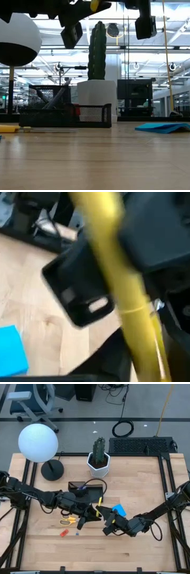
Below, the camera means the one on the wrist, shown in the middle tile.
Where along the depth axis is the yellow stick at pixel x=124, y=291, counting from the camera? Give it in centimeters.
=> Depth: 7.7 centimeters.
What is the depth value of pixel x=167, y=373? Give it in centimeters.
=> Roughly 8.8 centimeters from the viewpoint.
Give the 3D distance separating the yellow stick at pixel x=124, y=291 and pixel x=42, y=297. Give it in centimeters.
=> ~34.1 centimeters
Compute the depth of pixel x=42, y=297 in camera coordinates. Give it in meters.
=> It's roughly 0.401 meters from the lens.
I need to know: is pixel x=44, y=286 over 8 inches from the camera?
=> yes
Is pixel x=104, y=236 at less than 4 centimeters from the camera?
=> no
